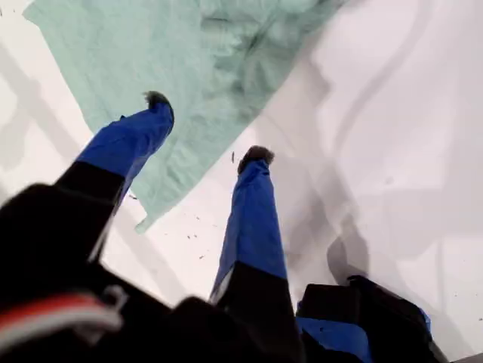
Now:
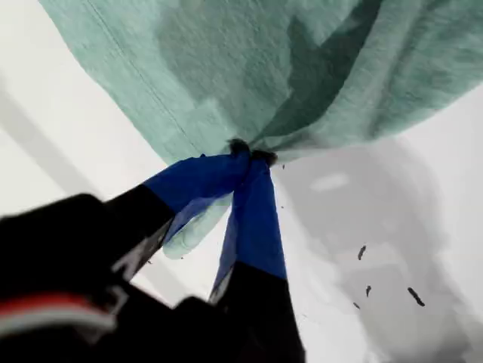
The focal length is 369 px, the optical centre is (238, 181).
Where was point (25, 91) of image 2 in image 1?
[42, 76]
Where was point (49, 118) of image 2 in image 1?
[53, 93]
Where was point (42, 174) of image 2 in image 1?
[43, 140]
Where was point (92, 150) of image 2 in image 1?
[77, 112]
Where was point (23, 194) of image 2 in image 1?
[27, 162]
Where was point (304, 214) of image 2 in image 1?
[201, 130]
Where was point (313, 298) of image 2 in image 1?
[218, 205]
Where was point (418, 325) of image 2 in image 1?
[282, 207]
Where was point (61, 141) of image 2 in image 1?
[59, 110]
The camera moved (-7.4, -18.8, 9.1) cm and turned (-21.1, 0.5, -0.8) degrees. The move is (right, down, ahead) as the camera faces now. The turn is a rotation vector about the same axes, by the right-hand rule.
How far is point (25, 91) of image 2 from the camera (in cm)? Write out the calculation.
Match in image 1: (42, 76)
Lens distortion: small
With the camera's turn undone = (42, 76) rotated by (21.1, -0.5, 0.8) degrees = (0, -102)
Parallax in y = -102 - 91 = -193 px
Pixels from centre = -102 - 181 = -283 px
Depth = (focal length * move down - pixels from centre * move ahead) / parallax = (369 * (-18.8) - (-283) * 9.1) / (-193) = (-6937.2 - (-2575.3)) / (-193) = -4361.9 / (-193) = 22.6 cm
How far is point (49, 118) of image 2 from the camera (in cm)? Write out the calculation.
Match in image 1: (53, 93)
Lens distortion: small
With the camera's turn undone = (53, 93) rotated by (21.1, -0.5, 0.8) degrees = (17, -77)
Parallax in y = -77 - 118 = -195 px
Pixels from centre = -77 - 181 = -258 px
Depth = (focal length * move down - pixels from centre * move ahead) / parallax = (369 * (-18.8) - (-258) * 9.1) / (-195) = (-6937.2 - (-2347.8)) / (-195) = -4589.4 / (-195) = 23.5 cm
